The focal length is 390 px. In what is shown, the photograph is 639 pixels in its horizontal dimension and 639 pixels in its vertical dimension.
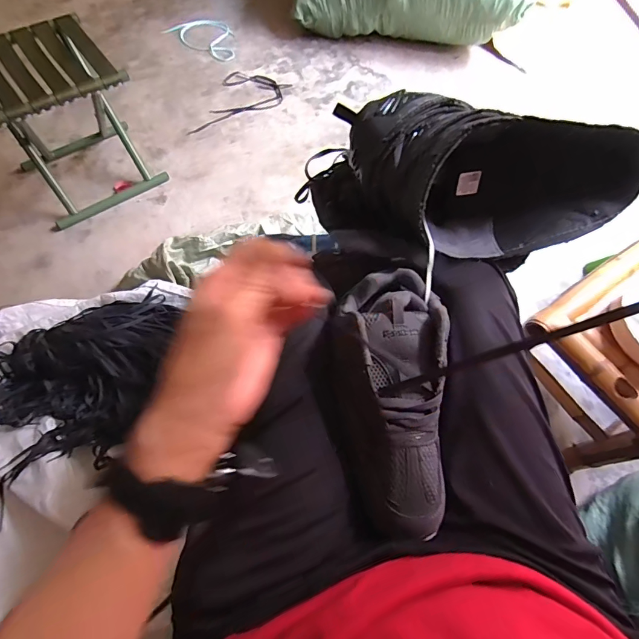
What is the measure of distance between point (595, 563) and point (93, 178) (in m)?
1.288

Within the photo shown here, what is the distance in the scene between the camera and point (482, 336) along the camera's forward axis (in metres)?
0.391

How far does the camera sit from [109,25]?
134.1cm

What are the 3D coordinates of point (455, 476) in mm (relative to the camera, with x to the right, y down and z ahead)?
(127, 147, 362)

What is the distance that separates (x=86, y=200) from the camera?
1036mm

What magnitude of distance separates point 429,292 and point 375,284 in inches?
2.46

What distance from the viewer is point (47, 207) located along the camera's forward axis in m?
1.020

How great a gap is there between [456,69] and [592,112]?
29.47 inches

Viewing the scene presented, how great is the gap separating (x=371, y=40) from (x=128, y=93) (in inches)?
34.73

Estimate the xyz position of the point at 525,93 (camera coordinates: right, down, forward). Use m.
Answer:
(0.762, -0.836, 1.428)

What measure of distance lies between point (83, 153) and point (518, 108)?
148.7 centimetres

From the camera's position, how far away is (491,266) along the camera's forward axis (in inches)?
17.12

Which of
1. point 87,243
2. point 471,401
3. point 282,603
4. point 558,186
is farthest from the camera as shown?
point 87,243

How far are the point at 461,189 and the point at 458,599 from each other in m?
0.402

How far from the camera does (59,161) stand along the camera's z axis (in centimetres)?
107.9

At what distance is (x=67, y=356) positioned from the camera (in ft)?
2.398

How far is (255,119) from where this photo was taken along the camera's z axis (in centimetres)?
121.1

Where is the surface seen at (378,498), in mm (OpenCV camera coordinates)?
(54, 163, 352)

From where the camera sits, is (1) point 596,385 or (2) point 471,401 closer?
(2) point 471,401

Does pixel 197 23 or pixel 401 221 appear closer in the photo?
pixel 401 221

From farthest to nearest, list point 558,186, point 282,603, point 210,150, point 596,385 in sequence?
1. point 210,150
2. point 596,385
3. point 558,186
4. point 282,603

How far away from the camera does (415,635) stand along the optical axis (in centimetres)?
24.5

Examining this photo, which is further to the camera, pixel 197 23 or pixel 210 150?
pixel 197 23
